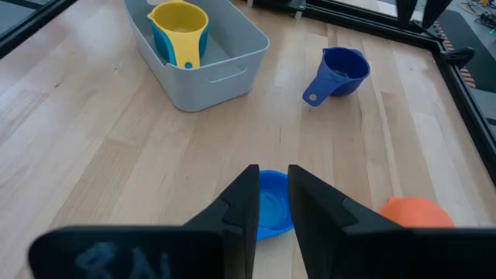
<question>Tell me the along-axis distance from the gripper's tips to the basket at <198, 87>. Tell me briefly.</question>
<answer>Around 21.1 cm to go.</answer>
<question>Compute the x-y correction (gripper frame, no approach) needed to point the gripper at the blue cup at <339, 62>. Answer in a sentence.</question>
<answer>The gripper should go 14.7 cm right and 3.1 cm up.</answer>
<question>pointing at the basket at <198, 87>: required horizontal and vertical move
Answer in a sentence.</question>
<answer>Translate 6.8 cm left and 0.8 cm up.</answer>
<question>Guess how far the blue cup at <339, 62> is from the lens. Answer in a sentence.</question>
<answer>It's 42.0 cm away.</answer>
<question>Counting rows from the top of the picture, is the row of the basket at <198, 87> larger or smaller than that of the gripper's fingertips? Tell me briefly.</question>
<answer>The row number is smaller for the basket at <198, 87>.</answer>
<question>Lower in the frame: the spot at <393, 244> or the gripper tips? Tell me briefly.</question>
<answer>The spot at <393, 244> is lower in the frame.</answer>
